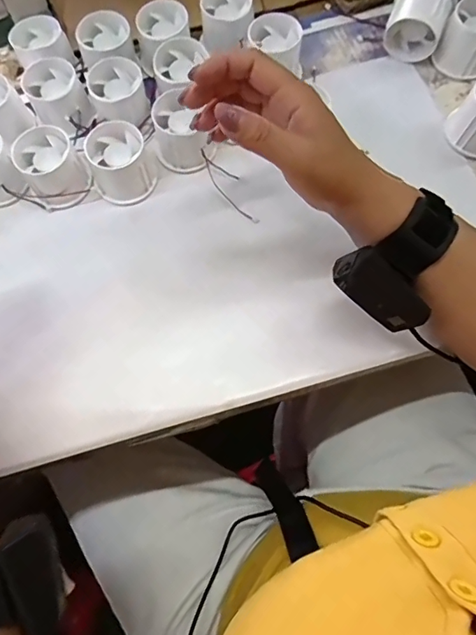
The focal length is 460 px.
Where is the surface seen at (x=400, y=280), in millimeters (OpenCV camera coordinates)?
(112, -26, 325)

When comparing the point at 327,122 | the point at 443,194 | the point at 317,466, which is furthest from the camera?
the point at 317,466

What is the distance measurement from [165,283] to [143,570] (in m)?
0.297

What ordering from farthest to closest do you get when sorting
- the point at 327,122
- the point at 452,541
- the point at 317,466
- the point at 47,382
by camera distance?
the point at 317,466 → the point at 47,382 → the point at 327,122 → the point at 452,541

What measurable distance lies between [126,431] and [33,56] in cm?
36.1

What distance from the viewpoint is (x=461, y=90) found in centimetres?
45.3

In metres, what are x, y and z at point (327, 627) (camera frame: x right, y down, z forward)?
(0.042, 0.146, 0.230)

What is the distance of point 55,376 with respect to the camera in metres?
0.383

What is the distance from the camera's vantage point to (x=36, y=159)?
0.394 m

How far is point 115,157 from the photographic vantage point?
15.70 inches

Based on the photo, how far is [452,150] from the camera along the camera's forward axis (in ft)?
1.415

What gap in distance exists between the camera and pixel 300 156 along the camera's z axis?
28.0 centimetres

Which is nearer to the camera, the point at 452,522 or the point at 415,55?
the point at 452,522

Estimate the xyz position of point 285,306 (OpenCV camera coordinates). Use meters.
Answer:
(0.040, -0.010, 0.398)

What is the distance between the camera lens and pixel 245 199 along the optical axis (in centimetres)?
41.8

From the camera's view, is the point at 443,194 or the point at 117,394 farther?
the point at 443,194

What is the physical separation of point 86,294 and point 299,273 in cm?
18.8

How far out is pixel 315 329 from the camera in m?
0.391

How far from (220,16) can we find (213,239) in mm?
226

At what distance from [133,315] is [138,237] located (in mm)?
73

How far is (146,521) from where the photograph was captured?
1.626ft

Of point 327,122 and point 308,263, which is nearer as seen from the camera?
point 327,122

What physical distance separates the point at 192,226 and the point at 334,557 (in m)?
0.282
